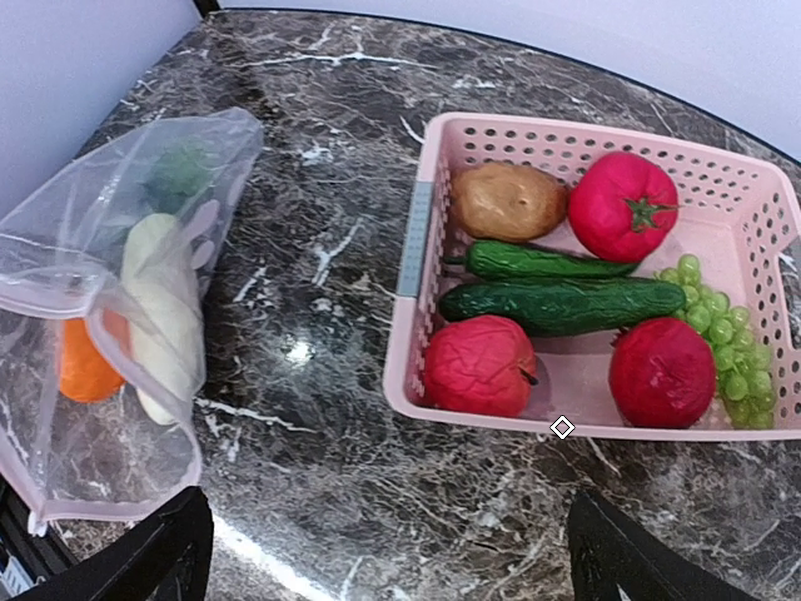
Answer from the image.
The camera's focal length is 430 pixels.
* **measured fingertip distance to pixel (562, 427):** 13.5 cm
